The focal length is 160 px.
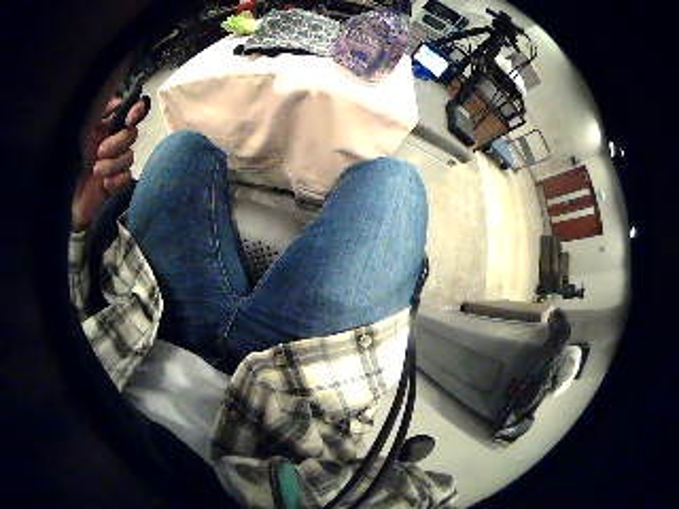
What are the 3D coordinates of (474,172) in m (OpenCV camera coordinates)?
(1.227, -0.687, 1.158)

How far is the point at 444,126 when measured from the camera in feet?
0.822

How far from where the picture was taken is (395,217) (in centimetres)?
17.9

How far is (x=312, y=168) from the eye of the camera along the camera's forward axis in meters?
0.385

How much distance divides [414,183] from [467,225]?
1.208 meters

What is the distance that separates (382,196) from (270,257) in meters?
0.236

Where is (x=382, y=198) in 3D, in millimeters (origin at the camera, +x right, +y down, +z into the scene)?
(46, -56, 184)

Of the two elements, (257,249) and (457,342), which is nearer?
(257,249)

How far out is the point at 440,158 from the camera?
11.55 inches

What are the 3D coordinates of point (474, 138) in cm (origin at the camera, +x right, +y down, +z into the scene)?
(28.1, -23.1, 23.9)

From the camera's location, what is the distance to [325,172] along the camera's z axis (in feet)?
1.283

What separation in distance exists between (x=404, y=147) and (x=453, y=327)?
0.581 metres

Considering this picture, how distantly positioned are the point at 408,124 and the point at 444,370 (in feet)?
2.368

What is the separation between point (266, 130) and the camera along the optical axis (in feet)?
0.935

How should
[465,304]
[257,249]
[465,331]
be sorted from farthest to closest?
[465,304]
[465,331]
[257,249]

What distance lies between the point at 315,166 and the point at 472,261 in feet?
4.191

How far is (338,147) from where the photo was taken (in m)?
0.304

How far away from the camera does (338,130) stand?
0.863 ft

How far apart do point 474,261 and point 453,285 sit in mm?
306

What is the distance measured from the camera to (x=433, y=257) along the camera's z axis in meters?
0.948

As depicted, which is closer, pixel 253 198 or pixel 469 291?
pixel 253 198

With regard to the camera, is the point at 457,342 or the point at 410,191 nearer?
the point at 410,191

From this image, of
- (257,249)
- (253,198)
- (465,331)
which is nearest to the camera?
(257,249)
